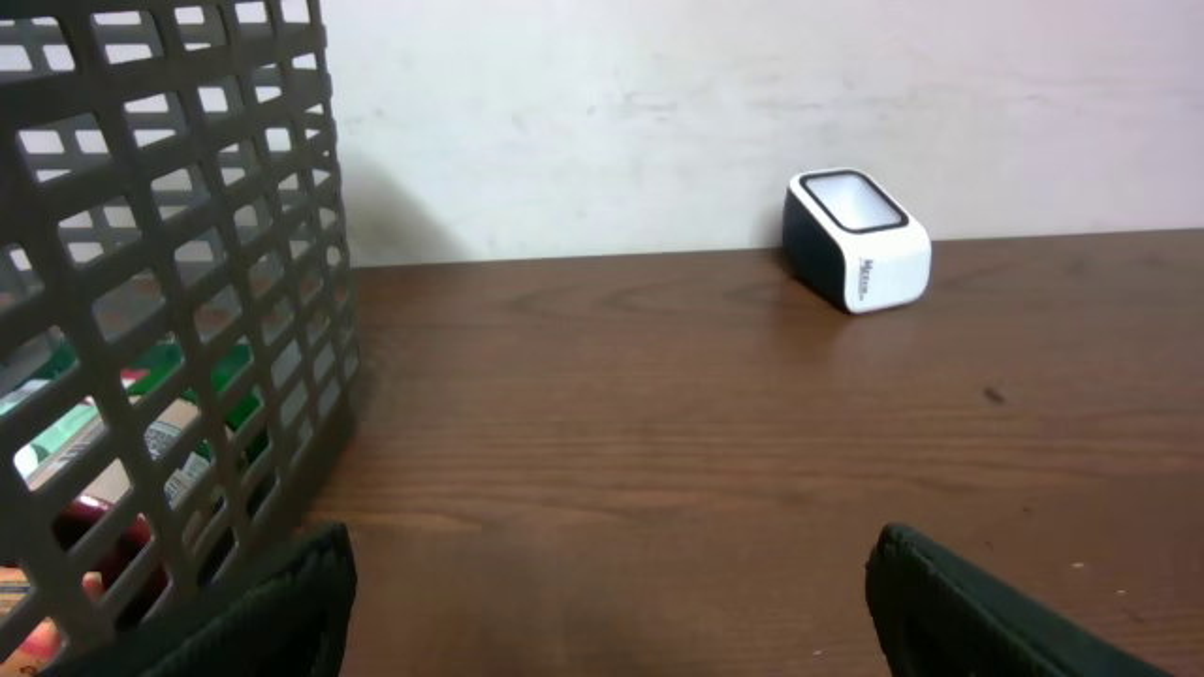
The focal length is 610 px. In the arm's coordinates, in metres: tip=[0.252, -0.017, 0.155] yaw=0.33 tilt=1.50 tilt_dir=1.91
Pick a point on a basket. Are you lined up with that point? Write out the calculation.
Basket: pixel (189, 283)
Going straight down, the gripper lands: below the image
Error right in the image ≈ -0.153 m
Error up in the image ≈ 0.135 m
Image right, in the arm's axes = (cos(yaw), sin(yaw)) = (cos(0.33), sin(0.33)) = (0.946, 0.324)
Image up, in the arm's axes = (-sin(yaw), cos(yaw)) = (-0.324, 0.946)
Move = error right × image right + error up × image up = -0.153 × (0.946, 0.324) + 0.135 × (-0.324, 0.946) = (-0.188, 0.078) m
Goal = tip + move = (0.252, -0.017) + (-0.188, 0.078) = (0.064, 0.061) m
Length of the move = √((-0.188)² + 0.078²) = 0.204 m
Lined up (within 0.02 m)? 0.204 ≥ 0.02, so no
